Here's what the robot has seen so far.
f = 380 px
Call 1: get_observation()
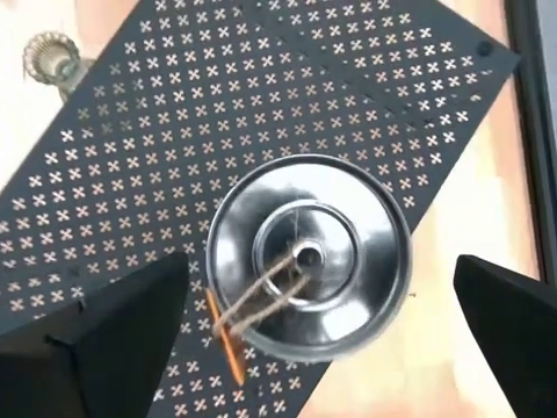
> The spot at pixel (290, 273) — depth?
5.3 inches
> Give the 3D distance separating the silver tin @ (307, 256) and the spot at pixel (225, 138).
4.7 inches
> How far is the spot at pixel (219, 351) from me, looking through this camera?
8.8 inches
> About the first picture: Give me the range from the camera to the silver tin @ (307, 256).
5.4 inches
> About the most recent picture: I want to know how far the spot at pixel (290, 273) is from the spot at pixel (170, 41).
6.8 inches
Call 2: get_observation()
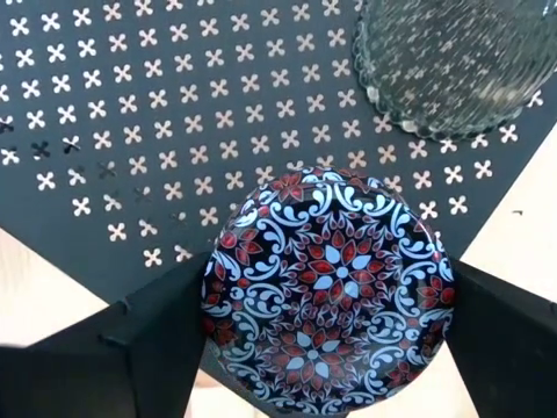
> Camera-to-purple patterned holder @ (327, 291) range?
3.3 inches
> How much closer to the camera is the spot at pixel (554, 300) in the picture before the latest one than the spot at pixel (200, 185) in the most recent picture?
2.5 inches
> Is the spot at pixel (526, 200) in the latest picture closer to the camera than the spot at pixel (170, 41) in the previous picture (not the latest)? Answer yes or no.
no
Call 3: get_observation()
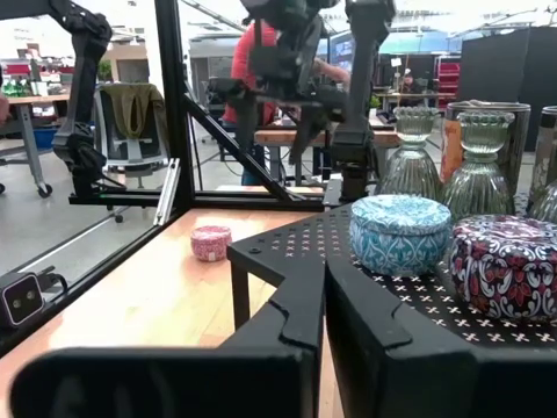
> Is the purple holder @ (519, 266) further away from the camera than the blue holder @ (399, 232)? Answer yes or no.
no
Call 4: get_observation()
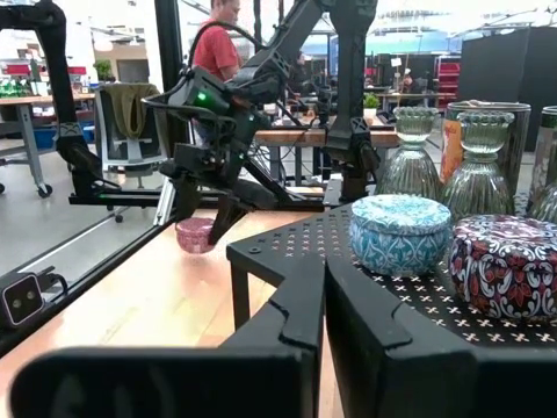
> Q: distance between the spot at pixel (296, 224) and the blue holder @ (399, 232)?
4.5 inches
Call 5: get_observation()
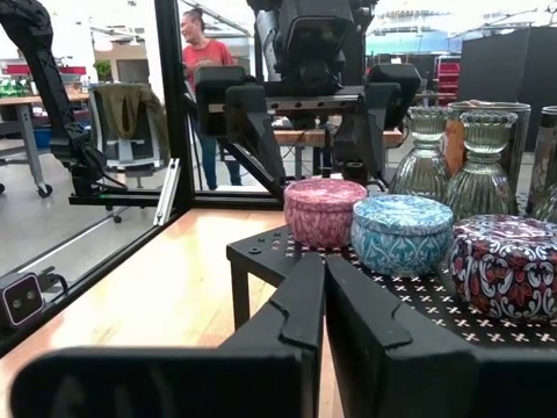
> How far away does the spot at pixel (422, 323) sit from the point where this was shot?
2.6 inches
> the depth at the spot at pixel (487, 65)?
92.7 inches
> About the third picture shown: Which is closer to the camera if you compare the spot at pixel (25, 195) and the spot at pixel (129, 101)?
the spot at pixel (129, 101)
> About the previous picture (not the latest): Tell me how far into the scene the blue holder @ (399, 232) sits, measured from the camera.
8.2 inches
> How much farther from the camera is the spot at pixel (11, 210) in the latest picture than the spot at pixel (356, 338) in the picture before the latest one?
128.2 inches
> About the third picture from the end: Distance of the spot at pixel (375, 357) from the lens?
2.6 inches
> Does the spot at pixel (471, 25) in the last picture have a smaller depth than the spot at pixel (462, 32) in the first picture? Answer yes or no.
no
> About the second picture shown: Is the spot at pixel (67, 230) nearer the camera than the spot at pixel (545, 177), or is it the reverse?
the spot at pixel (67, 230)
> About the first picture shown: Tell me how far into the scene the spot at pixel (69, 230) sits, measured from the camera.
8.8 inches
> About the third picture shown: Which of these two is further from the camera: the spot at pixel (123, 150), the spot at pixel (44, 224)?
the spot at pixel (44, 224)
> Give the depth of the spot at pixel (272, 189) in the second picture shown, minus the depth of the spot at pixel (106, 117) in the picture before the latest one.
-87.5 inches
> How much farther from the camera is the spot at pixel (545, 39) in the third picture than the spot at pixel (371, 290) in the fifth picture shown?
78.4 inches
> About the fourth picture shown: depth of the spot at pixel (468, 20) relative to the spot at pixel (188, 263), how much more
108.1 inches
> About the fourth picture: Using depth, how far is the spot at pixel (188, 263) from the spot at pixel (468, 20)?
148.6 inches
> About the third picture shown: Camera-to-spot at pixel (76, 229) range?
112.9 inches
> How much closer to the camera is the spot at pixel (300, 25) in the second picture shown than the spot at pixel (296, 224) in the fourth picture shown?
6.7 inches
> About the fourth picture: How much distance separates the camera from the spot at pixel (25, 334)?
15.9 inches
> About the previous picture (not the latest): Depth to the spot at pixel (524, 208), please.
11.0 inches
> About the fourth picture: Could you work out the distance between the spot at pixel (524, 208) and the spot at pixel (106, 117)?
96.2 inches
